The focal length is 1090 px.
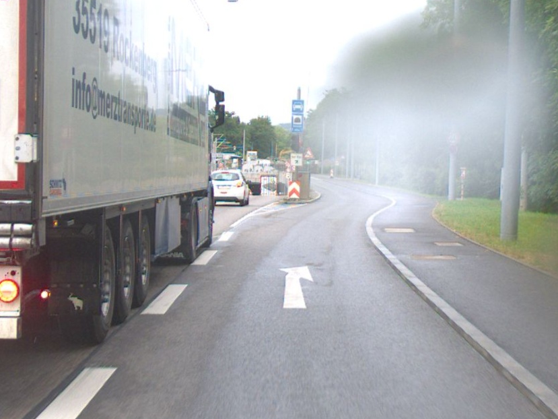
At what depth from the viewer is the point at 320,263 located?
17752 mm

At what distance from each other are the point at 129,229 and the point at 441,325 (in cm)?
321

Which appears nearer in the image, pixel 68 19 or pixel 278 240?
pixel 68 19

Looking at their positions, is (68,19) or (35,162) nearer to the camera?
(35,162)

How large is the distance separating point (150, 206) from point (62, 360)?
11.3 feet

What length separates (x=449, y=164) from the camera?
6382cm

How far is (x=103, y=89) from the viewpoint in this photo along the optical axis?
8.55 meters

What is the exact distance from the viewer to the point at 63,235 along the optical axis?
825 centimetres

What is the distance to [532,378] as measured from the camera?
7776 mm

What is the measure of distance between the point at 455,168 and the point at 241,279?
50063 millimetres

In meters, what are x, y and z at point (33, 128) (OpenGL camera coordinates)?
(-1.39, 0.44, -6.20)

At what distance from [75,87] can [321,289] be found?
7.03m

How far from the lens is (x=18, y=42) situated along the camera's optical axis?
588cm

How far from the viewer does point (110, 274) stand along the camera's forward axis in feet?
31.4

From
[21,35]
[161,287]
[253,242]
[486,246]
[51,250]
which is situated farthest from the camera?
[253,242]

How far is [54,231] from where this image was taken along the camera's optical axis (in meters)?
8.24

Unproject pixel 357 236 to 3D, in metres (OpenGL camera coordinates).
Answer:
(1.77, -0.57, -24.68)

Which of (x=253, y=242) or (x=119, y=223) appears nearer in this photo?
(x=119, y=223)

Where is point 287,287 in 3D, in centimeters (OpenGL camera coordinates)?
(11, -96, -1404)

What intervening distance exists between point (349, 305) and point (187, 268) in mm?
4798

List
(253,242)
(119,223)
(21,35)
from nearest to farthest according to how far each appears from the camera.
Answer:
(21,35) < (119,223) < (253,242)

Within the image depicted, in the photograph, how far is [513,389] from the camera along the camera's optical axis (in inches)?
302

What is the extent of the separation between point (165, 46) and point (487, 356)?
5526 mm
